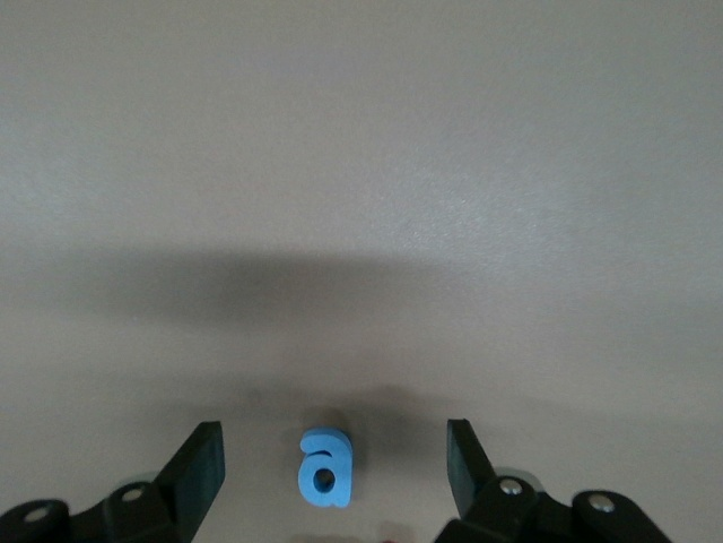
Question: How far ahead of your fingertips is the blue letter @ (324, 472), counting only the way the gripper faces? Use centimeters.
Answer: 3.2

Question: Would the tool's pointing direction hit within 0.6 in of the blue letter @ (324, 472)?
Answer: no

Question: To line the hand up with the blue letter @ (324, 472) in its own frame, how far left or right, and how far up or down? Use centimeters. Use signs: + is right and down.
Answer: (-0.7, 3.5)

